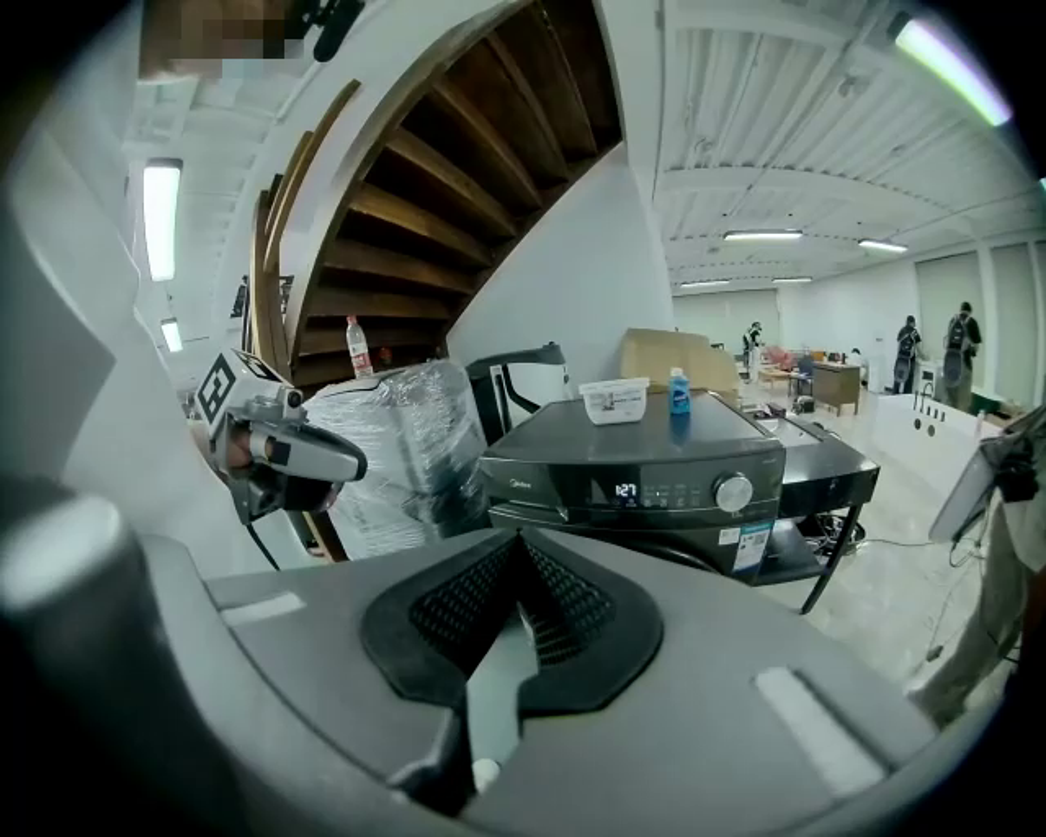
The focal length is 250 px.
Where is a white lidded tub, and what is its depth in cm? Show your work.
Location: (615, 399)
Endpoints: (583, 404), (647, 399)
Size in the image = sqrt((647 - 583)**2 + (404 - 399)**2) = 64 px
True size ~ 15.3 cm
Depth = focal length * true size / size in the image = 250 * 15.3 / 64 = 59.8 cm
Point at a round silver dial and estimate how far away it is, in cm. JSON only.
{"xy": [734, 489], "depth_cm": 31.1}
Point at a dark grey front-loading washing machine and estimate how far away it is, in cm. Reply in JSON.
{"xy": [654, 465], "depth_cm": 36.9}
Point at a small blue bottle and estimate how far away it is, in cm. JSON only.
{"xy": [677, 393], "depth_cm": 54.9}
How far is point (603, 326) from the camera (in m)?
1.68
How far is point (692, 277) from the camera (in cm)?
447.2
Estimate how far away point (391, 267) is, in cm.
113.5
